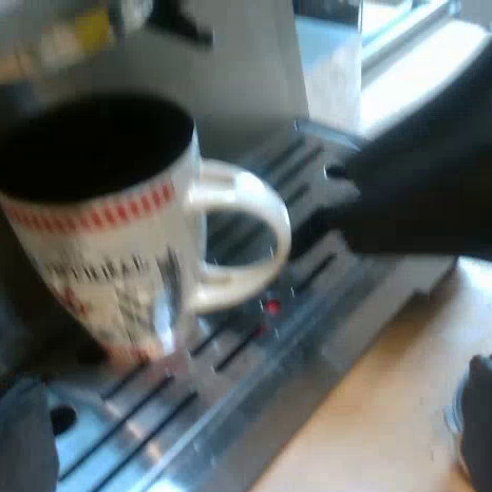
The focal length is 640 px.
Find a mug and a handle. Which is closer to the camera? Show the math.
Mug: pixel (116, 238), depth ≈ 23.4 cm
Handle: pixel (253, 238), depth ≈ 35.7 cm
Depths: 23.4 < 35.7
Closer: mug
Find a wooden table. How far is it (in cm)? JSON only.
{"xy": [385, 421], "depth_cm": 32.8}
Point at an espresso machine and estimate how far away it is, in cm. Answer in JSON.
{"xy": [248, 63], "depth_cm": 38.5}
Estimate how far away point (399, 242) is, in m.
0.22
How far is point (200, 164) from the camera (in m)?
0.25
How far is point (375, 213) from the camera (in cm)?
21.9
